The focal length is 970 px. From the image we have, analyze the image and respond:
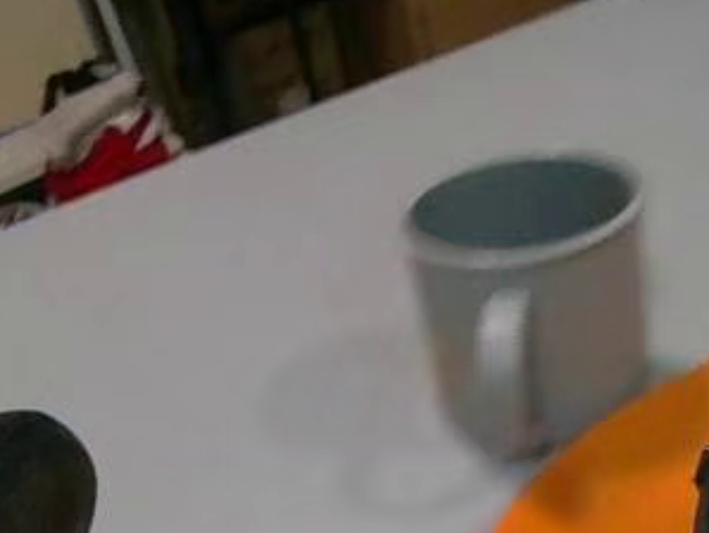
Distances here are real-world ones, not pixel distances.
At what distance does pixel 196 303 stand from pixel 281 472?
0.15 metres

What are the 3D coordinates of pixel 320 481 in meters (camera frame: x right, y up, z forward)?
(-0.013, -0.078, 0.342)

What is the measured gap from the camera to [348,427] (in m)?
0.37

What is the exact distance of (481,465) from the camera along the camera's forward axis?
331 mm

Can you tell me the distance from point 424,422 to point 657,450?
0.09 meters

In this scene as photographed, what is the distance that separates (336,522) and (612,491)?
0.302ft

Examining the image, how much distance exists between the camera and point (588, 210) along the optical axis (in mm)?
336

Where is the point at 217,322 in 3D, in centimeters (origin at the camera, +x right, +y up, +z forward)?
(-6.5, -2.7, 45.8)

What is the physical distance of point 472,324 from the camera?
0.30 m

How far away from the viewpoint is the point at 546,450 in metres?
0.32

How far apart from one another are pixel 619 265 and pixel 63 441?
23.6 cm

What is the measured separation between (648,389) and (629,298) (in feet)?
0.17

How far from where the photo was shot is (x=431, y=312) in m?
0.32

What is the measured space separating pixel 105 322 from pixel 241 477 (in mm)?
162

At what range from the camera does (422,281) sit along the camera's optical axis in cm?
31.4

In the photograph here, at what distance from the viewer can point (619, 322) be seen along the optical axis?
0.31 metres

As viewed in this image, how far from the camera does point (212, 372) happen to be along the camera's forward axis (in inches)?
16.49

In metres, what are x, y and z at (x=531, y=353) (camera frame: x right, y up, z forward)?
(0.054, -0.027, 0.299)
